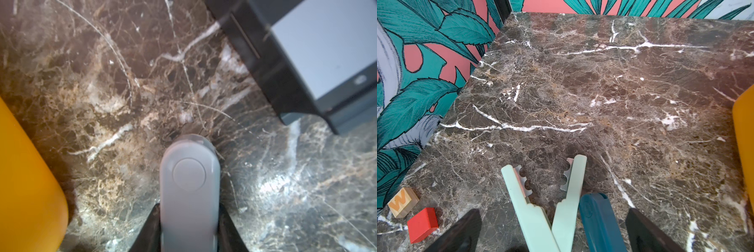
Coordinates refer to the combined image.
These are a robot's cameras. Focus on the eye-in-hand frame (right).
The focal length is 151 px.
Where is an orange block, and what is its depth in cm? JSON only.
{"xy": [402, 202], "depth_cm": 22.6}
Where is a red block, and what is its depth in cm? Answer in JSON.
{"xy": [422, 223], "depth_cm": 20.9}
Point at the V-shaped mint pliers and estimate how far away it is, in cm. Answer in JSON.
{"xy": [543, 216], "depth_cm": 18.0}
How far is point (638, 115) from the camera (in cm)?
24.2
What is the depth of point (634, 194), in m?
0.198
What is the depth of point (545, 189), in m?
0.217
